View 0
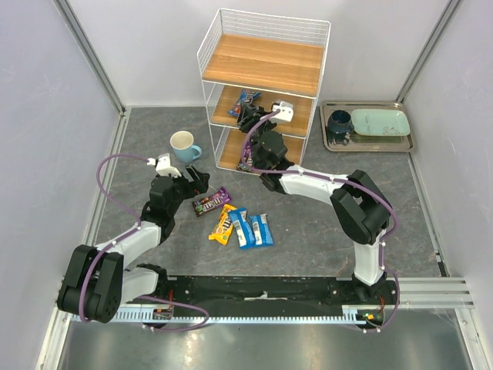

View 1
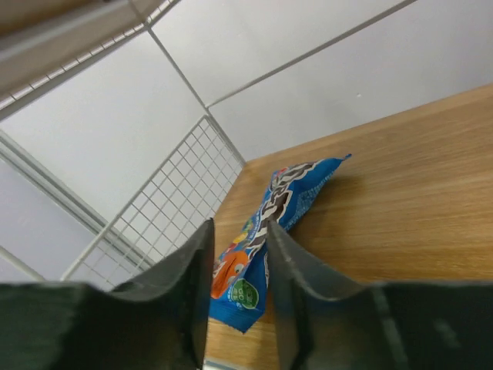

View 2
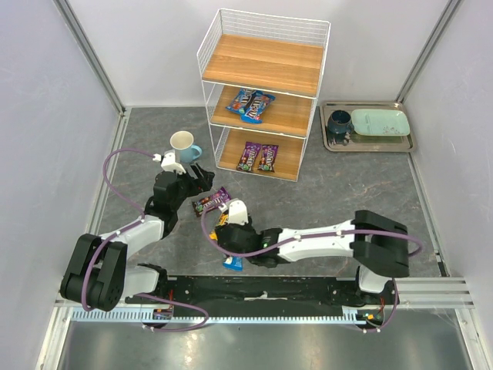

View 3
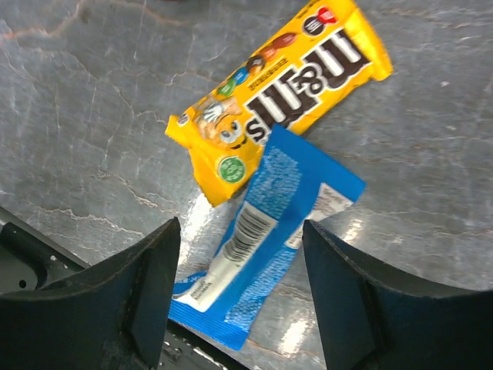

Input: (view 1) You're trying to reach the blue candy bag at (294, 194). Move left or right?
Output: Right, I think.
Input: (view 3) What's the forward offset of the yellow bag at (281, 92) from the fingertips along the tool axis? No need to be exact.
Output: It's 7 centimeters.
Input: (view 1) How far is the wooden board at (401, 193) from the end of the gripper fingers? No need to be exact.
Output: 9 centimeters from the fingertips.
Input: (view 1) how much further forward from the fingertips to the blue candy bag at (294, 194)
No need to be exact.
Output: 4 centimeters more.
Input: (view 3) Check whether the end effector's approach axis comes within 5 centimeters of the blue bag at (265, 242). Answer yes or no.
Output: yes
